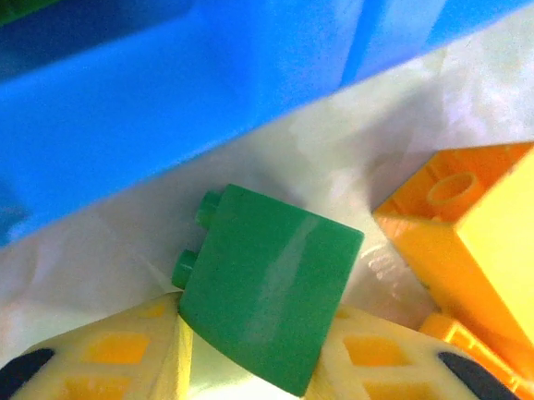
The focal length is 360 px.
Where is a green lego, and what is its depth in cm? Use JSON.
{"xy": [263, 284], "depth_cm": 7.0}
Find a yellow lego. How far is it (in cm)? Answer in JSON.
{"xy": [458, 220], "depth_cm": 7.9}
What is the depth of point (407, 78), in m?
0.111
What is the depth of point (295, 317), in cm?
6.7
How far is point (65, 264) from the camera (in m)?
0.089
